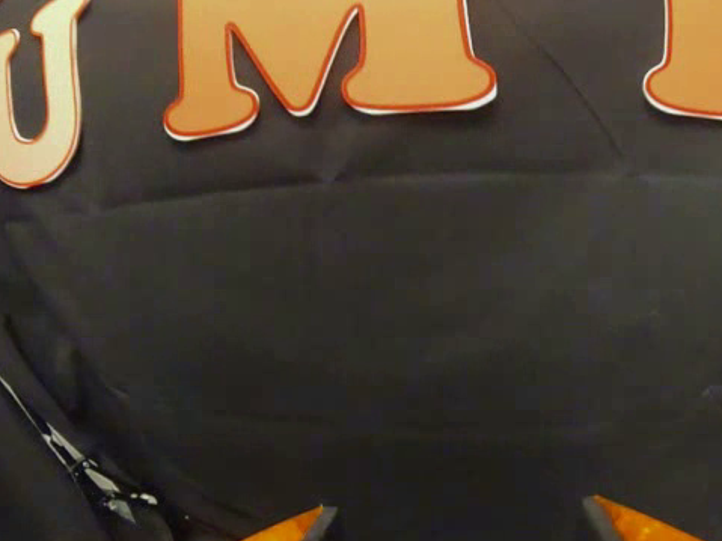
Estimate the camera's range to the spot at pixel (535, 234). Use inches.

20.2 in.

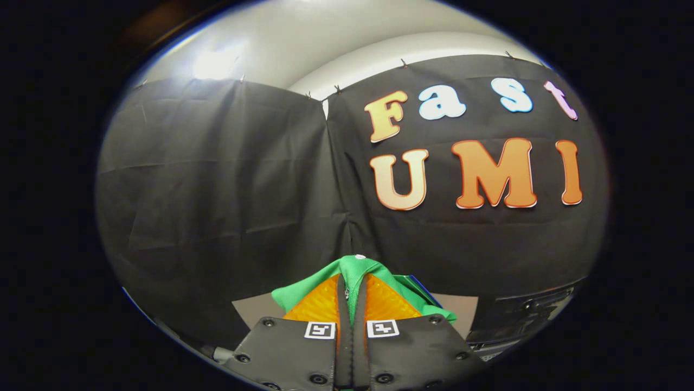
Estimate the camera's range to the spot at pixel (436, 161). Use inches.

31.3 in.

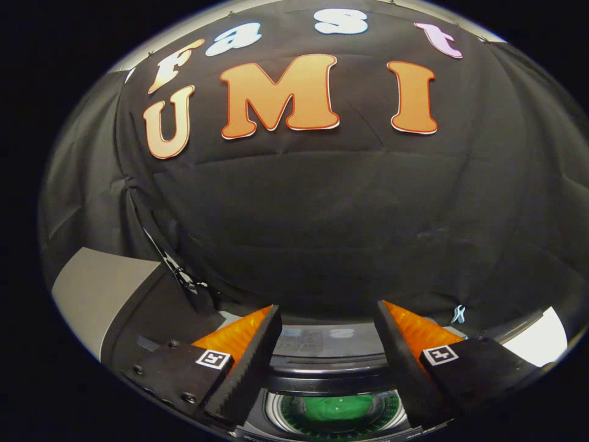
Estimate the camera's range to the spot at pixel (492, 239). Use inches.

22.3 in.

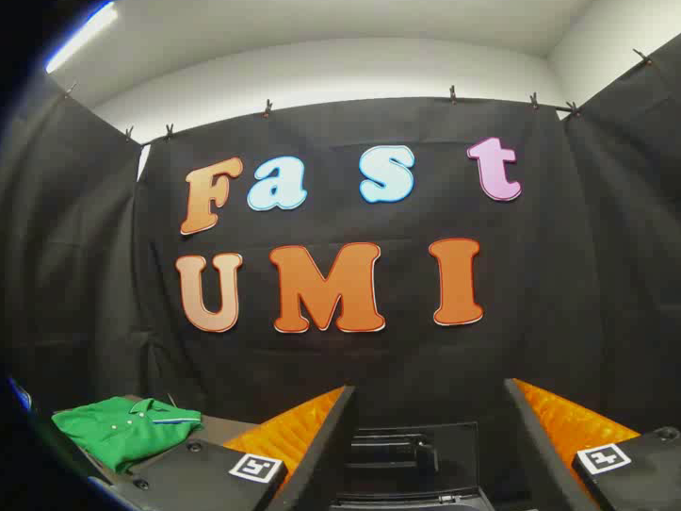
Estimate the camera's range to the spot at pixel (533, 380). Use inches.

33.4 in.

